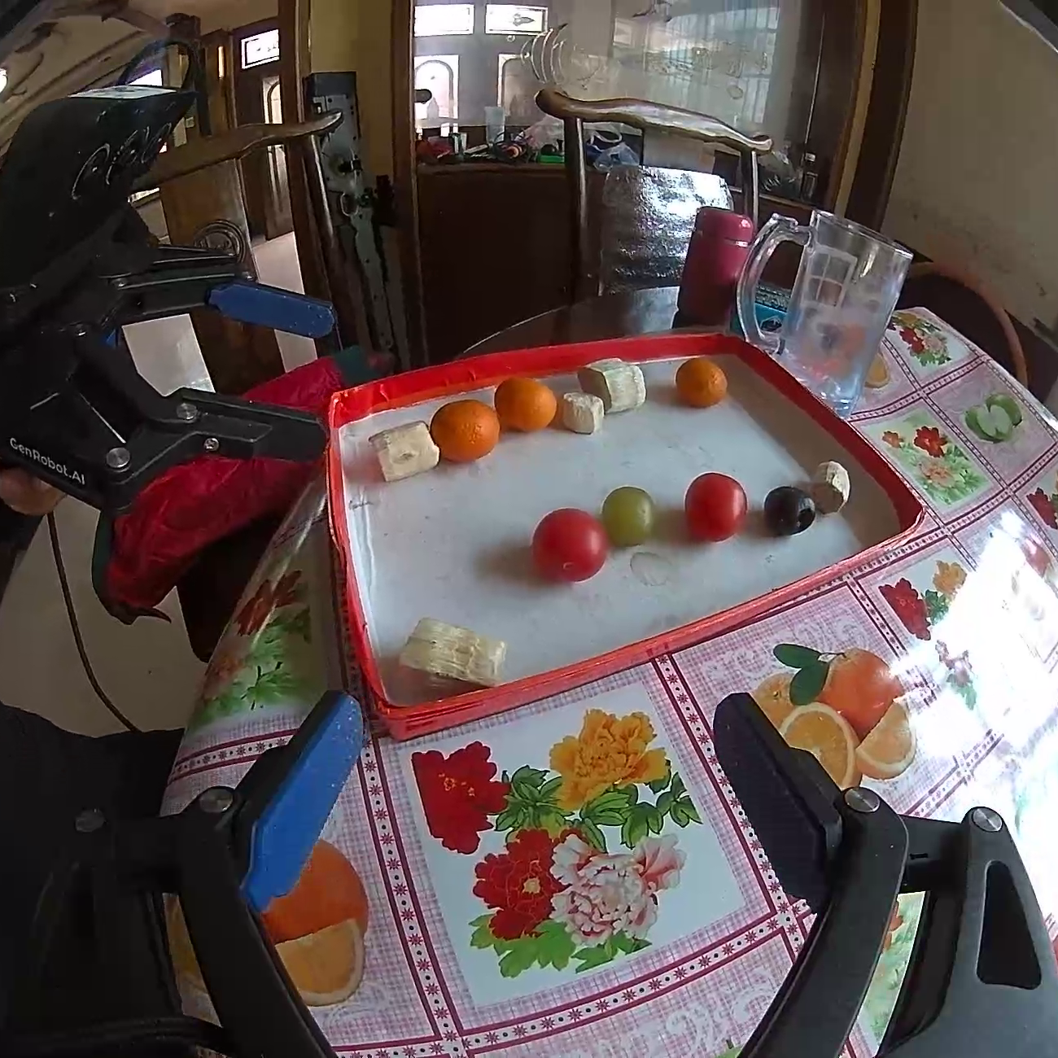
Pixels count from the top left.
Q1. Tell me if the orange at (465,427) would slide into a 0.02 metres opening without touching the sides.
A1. No

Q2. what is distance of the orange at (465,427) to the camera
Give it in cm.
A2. The depth is 24.9 centimetres.

